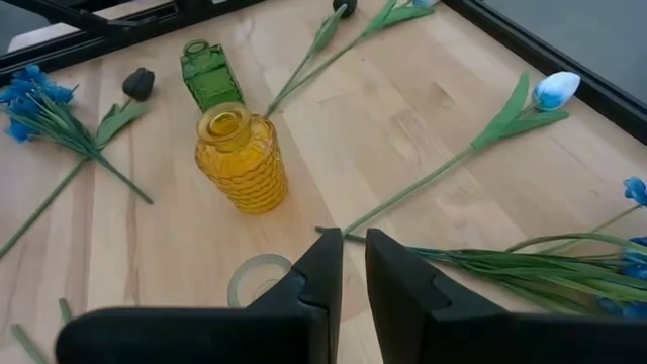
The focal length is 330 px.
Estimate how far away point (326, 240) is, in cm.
9.3
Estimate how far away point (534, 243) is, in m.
0.268
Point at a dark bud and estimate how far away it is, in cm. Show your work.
Position in the image: (137, 82)
Endpoints: (132, 97), (146, 69)
Size in pixels = √((146 - 132)² + (97 - 69)²) = 31 px
Physical size ≈ 4.4 cm
Distance = focal length × physical size / size in pixels = 330 × 4.4 / 31 = 46.8 cm
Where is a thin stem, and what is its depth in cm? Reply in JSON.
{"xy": [407, 191], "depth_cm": 31.4}
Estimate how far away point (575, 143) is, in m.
0.320
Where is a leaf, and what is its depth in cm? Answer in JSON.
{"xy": [490, 134], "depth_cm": 32.6}
